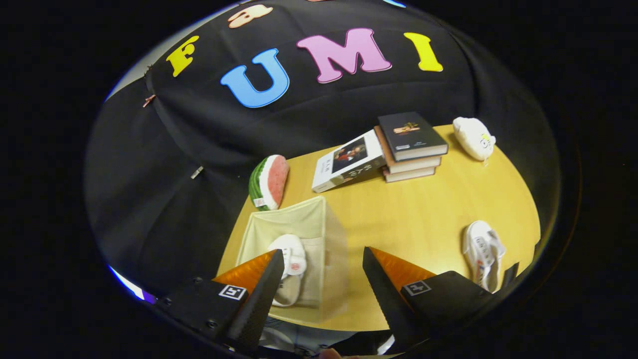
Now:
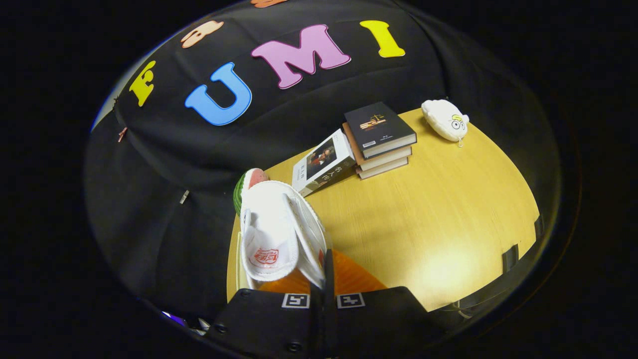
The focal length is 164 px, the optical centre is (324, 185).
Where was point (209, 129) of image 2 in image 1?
[239, 110]
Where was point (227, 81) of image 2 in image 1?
[267, 66]
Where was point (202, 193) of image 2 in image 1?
[216, 172]
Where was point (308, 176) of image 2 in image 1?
[333, 170]
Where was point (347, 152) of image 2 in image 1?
[379, 151]
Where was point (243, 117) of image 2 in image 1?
[276, 104]
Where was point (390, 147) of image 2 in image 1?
[421, 154]
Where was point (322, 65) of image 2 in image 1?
[363, 67]
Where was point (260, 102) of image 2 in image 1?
[296, 92]
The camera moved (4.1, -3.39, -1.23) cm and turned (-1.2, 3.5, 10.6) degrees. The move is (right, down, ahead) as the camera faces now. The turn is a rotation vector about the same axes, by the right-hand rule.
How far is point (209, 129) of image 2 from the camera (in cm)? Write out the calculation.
Same point in image 1: (239, 110)
Lens distortion: too large to triangulate
Estimated depth ~ 65.0 cm
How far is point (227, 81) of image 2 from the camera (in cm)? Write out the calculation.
Same point in image 1: (267, 66)
Lens distortion: too large to triangulate
Estimated depth ~ 48.3 cm
